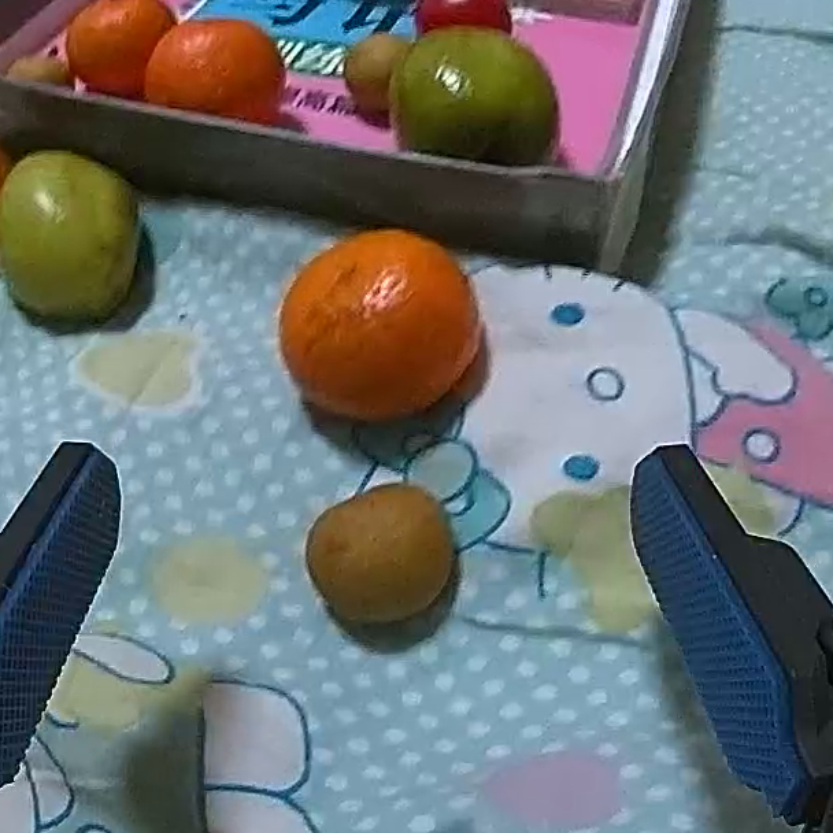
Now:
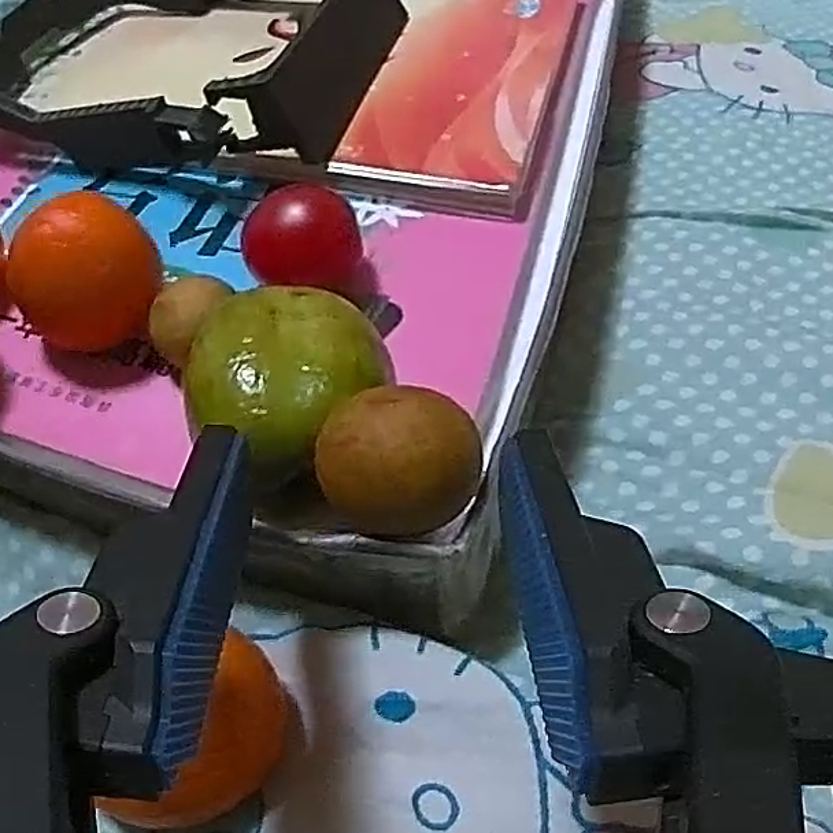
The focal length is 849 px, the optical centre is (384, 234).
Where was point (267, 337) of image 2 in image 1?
[463, 51]
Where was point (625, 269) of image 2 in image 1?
[717, 62]
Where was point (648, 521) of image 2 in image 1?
[746, 215]
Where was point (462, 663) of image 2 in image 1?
[618, 284]
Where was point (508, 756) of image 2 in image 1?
[660, 345]
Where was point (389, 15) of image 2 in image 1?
out of view
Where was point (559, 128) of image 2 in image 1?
out of view
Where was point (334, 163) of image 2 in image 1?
out of view
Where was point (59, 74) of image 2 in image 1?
out of view
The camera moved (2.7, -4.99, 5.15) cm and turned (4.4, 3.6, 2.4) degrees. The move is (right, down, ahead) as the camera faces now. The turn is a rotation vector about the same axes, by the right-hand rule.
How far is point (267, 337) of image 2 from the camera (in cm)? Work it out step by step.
In image 1: (463, 51)
Lens distortion: small
With the camera's turn undone = (463, 51) rotated by (-4.4, -3.6, -2.4) degrees = (402, 117)
Disparity in y = 117 - 337 = -220 px
Pixels from centre = 117 - 234 = -117 px
Depth = (focal length × move down - pixels from centre × move ahead) / disparity = (849 × (-4.99) - (-117) × 5.15) / (-220) = (-4236.51 - (-602.55)) / (-220) = -3633.96 / (-220) = 16.5 cm
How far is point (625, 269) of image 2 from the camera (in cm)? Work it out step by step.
In image 1: (717, 62)
Lens distortion: too large to triangulate
Estimated depth ≈ 21.7 cm
